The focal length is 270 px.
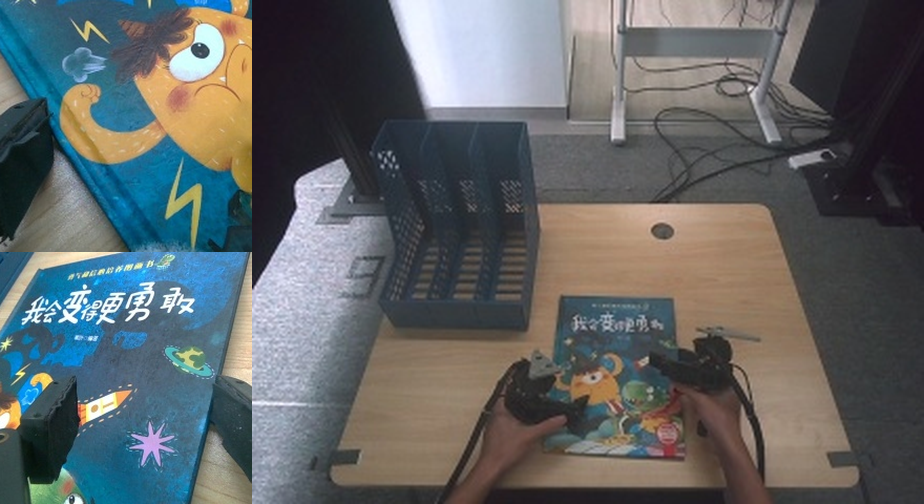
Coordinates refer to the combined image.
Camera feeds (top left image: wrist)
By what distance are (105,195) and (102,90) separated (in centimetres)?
4.0

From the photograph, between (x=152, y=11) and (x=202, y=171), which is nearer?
(x=202, y=171)

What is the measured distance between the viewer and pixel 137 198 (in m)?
0.095

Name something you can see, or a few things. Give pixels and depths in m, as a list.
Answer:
- book (201,63): 0.116 m

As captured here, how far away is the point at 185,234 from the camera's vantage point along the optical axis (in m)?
0.091

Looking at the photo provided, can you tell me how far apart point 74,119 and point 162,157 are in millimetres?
36

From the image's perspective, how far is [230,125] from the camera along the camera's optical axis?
10.6 cm

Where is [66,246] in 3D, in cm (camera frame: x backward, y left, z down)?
(-9.3, 2.0, 4.1)

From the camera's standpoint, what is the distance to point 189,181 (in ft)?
0.319

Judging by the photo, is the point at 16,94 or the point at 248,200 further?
the point at 16,94

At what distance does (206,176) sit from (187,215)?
0.016m

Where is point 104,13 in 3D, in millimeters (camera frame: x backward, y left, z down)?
(-123, 10, -51)

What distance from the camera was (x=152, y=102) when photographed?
0.353 ft

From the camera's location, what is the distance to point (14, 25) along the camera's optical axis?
0.117 metres

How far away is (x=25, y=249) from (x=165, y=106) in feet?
0.232

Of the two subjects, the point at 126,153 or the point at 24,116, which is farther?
the point at 126,153

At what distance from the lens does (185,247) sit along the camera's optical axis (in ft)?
0.294

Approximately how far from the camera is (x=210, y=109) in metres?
0.109
